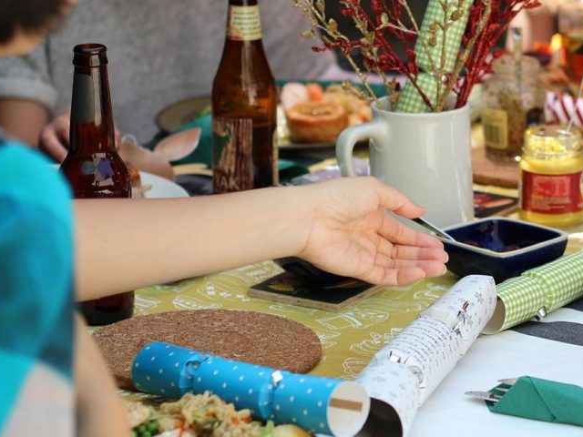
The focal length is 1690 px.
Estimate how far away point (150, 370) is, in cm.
126.3
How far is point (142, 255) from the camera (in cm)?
129.7
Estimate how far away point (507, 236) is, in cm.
161.5
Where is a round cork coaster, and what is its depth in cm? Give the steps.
Pixel: (212, 339)
Endpoints: (93, 337), (322, 345)
Span in the image = √((322 - 93)² + (345 - 337)²) = 229 px
True span ≈ 18.6 cm
Depth = focal length × true span / span in the image = 1690 × 18.6 / 229 = 137.3 cm
